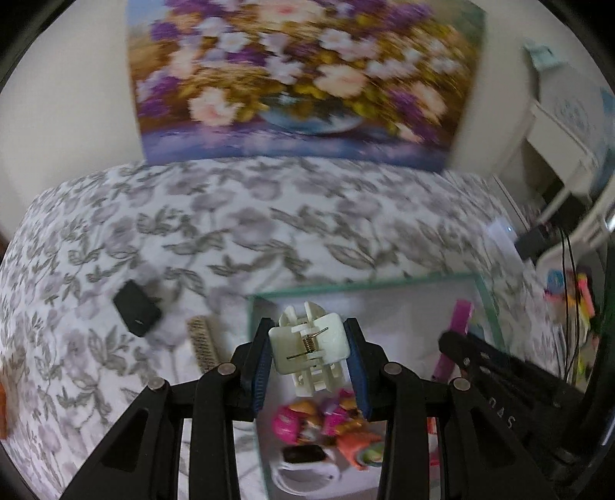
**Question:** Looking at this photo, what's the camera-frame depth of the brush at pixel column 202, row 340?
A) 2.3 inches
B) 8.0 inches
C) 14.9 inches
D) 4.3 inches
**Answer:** B

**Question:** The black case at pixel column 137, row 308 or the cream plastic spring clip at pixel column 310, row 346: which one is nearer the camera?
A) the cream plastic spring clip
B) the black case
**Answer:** A

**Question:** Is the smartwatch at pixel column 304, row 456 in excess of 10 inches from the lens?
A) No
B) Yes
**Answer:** A

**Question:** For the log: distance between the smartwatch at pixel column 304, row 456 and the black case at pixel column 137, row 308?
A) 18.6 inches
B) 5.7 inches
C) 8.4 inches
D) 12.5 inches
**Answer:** C

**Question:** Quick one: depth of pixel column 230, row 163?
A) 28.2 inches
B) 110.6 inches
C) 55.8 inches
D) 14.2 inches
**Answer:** D

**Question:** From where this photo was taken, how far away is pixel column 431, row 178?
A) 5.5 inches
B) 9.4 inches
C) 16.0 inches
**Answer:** C

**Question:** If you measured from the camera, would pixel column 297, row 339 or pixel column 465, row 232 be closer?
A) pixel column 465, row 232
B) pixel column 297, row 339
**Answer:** B

